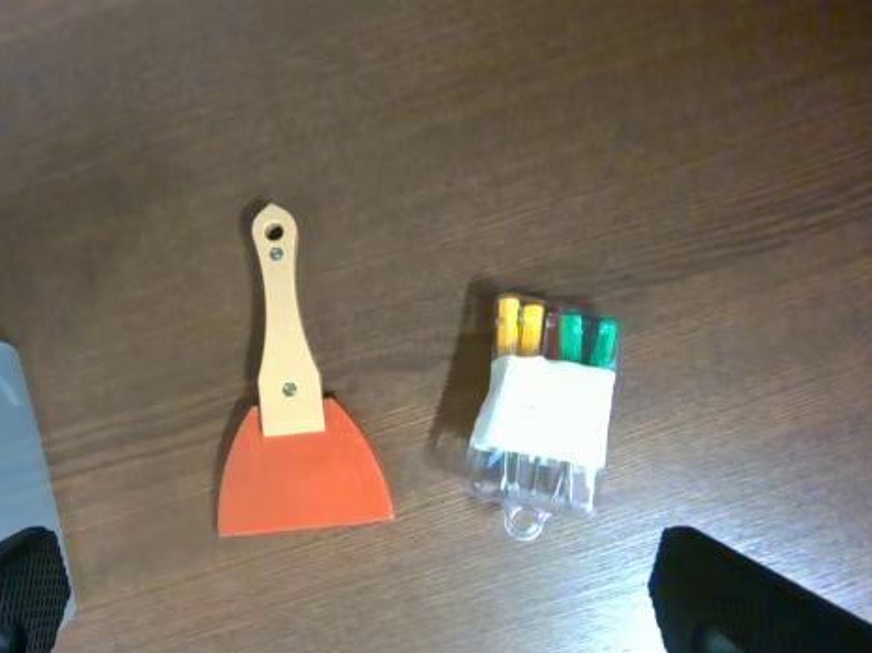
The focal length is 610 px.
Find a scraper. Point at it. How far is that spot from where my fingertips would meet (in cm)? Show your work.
Where the fingertips would meet: pixel (347, 559), depth ≈ 9.5 cm
Scraper: pixel (300, 423), depth ≈ 33.2 cm
Ahead = object depth - fingertip depth = 33.2 - 9.5 = 23.7 cm
Right of the fingertips ≈ -2.6 cm
Down from the fingertips ≈ 1.3 cm
Straight-line distance = sqrt(ahead^2 + right^2 + down^2) = sqrt(23.7^2 + (-2.6)^2 + 1.3^2) = 23.9 cm
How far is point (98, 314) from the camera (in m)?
0.359
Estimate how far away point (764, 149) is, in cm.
35.9
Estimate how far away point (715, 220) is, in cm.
35.5
